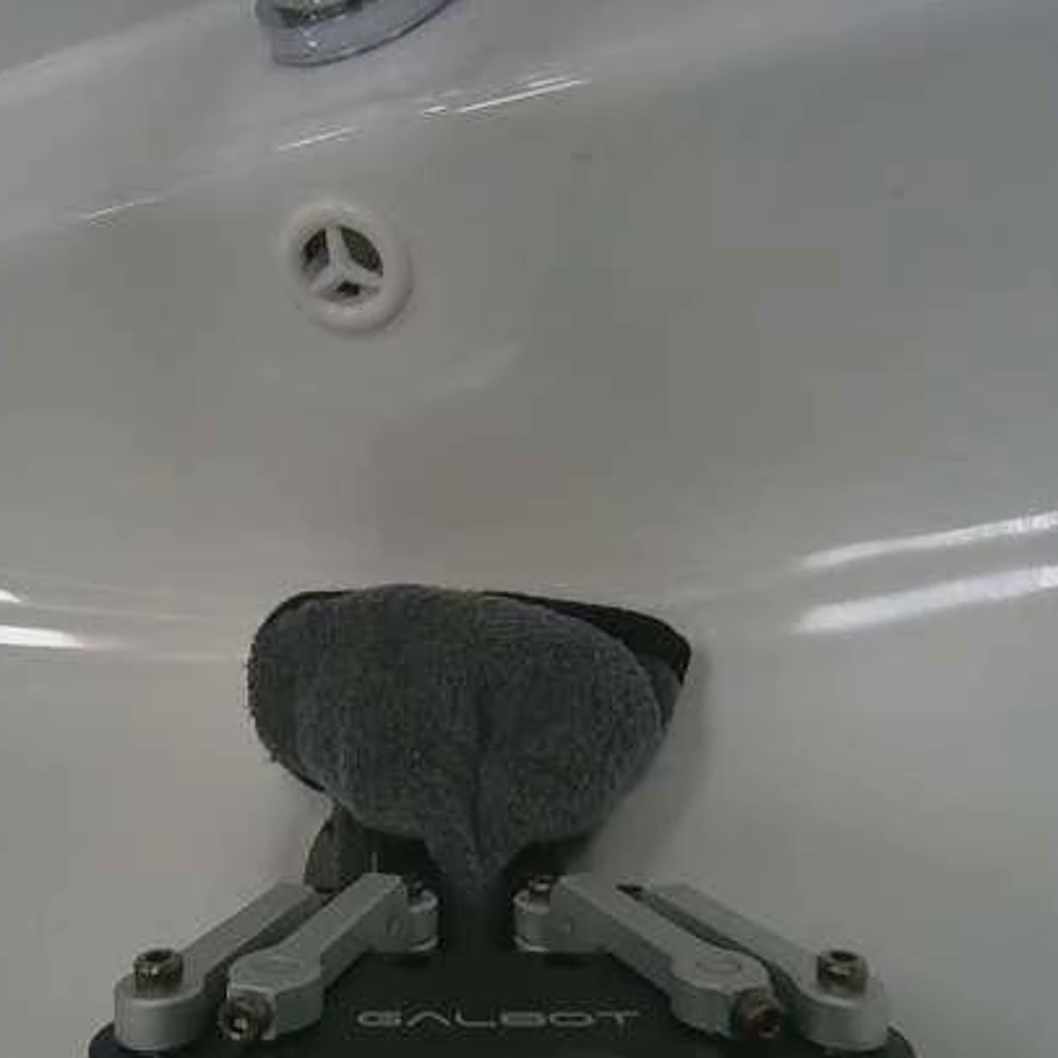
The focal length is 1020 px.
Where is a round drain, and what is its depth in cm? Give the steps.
Position in the image: (347, 259)
Opposite edges: (346, 207), (346, 329)
Span in pixels = 329 - 207 = 122 px
True span ~ 2.6 cm
Depth = focal length * true span / span in pixels = 1020 * 2.6 / 122 = 21.7 cm
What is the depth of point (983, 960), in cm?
17.2
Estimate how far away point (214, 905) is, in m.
0.239
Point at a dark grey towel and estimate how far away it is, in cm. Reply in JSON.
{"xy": [480, 725], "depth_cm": 16.9}
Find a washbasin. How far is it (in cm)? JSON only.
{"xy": [809, 329], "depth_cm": 19.7}
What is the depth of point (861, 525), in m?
0.211
